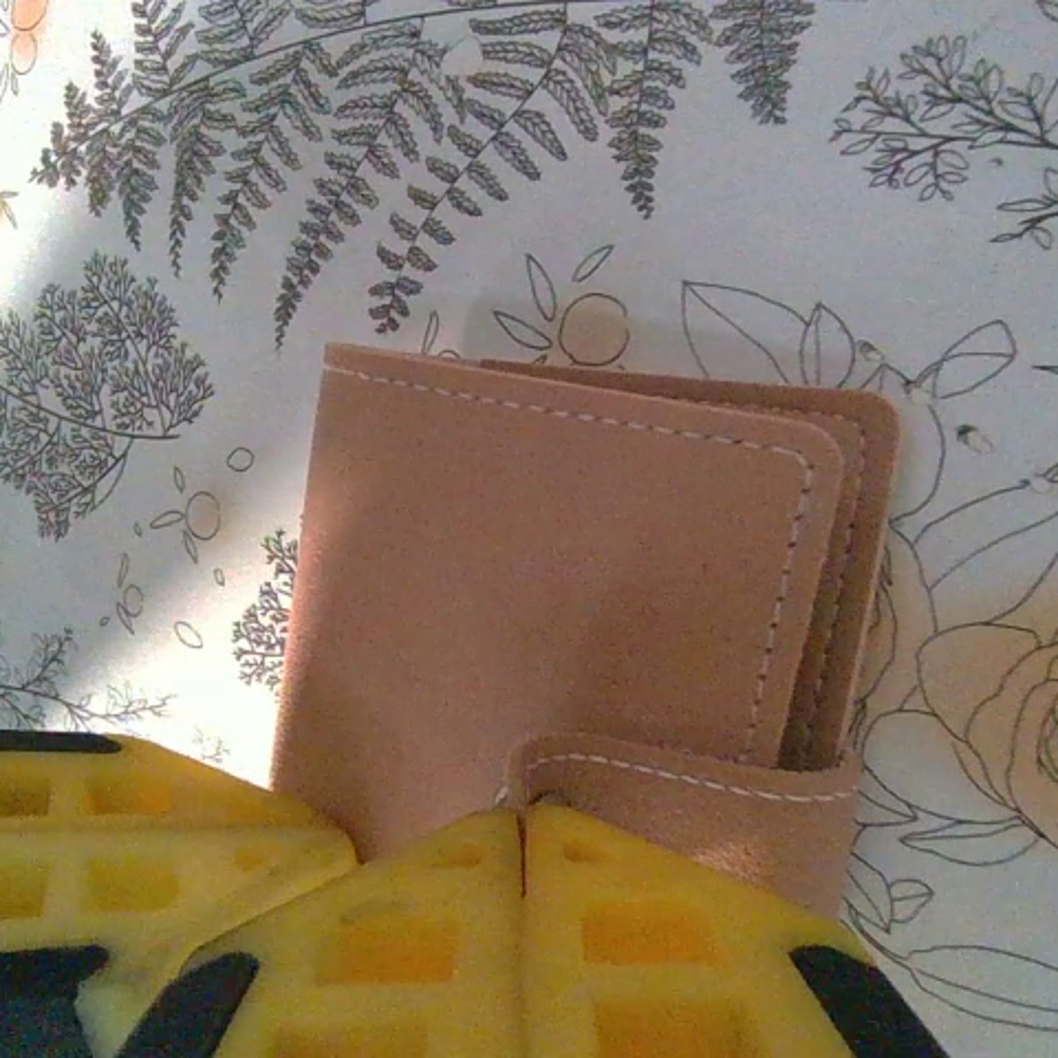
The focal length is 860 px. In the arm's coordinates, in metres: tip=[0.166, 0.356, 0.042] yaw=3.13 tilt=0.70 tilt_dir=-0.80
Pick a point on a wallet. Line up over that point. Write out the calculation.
Wallet: at (549, 596)
Going straight down, the gripper lands at: (626, 793)
Gap right in the picture ≈ 0.000 m
Gap up in the picture ≈ 0.027 m
Picture right, in the arm's axes = (cos(yaw), sin(yaw)) = (cos(3.13), sin(3.13)) = (-1.000, 0.012)
Picture up, in the arm's axes = (-sin(yaw), cos(yaw)) = (-0.012, -1.000)
Move = gap right · picture right + gap up · picture up = 0.000 · (-1.000, 0.012) + 0.027 · (-0.012, -1.000) = (0.000, -0.027) m
New position = tip + move = (0.166, 0.356) + (0.000, -0.027) = (0.166, 0.329) m
Length of the move = √(0.000² + (-0.027)²) = 0.027 m
Lined up to begin with (within 0.02 m)? 0.027 ≥ 0.02, so no
